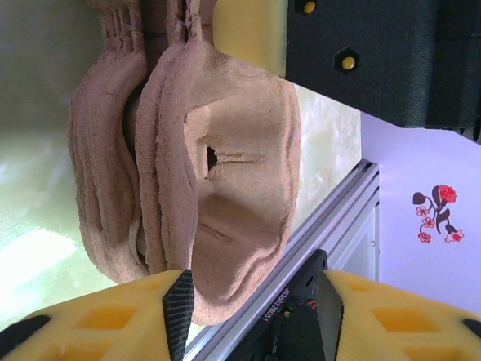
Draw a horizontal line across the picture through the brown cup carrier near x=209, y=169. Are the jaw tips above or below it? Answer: below
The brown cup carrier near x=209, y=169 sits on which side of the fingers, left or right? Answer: left
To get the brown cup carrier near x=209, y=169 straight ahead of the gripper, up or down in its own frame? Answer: down
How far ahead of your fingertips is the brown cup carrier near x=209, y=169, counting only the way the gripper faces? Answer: 9.1 cm
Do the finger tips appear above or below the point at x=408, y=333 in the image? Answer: above
